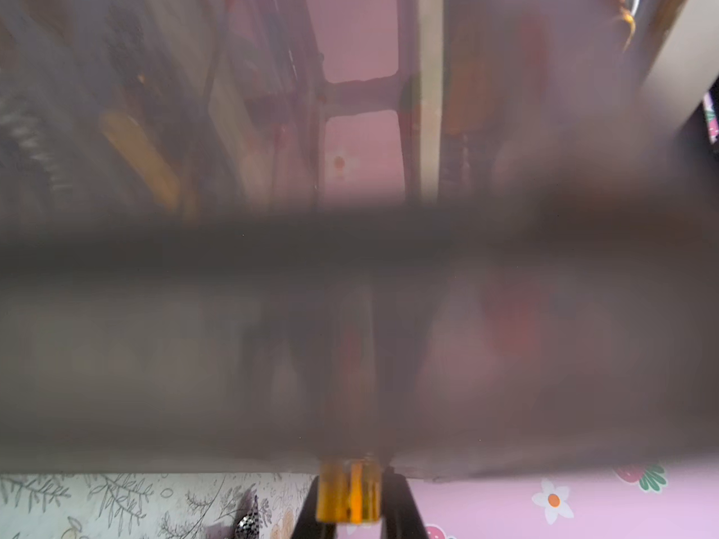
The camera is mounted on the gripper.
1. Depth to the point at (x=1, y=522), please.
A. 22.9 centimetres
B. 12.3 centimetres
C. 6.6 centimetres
B
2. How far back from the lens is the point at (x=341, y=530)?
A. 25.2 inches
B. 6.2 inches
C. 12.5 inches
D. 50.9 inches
C
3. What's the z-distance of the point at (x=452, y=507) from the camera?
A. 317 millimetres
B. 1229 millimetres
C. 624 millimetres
C
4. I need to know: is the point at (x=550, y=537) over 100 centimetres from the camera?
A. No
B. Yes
A
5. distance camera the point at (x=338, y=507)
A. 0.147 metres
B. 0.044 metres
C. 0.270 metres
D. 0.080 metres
D
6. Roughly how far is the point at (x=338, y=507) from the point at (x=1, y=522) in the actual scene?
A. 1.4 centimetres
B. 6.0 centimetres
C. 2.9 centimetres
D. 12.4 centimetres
D
